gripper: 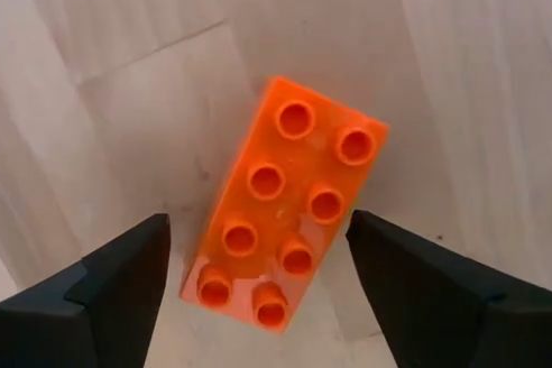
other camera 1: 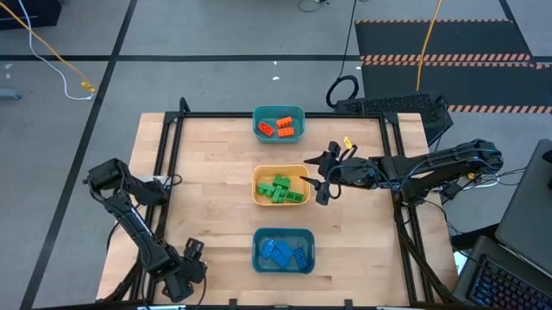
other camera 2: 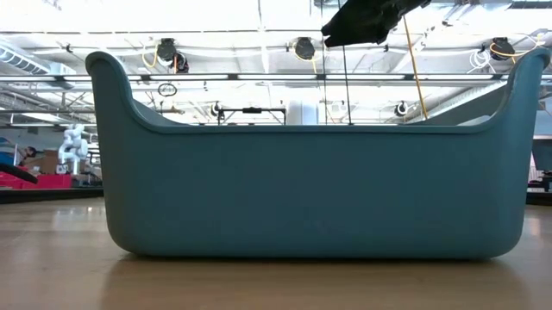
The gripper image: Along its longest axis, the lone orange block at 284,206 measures 6.3 centimeters.
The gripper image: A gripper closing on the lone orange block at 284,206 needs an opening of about 3.3 centimeters.
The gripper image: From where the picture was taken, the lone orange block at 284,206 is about 9.3 centimeters away.
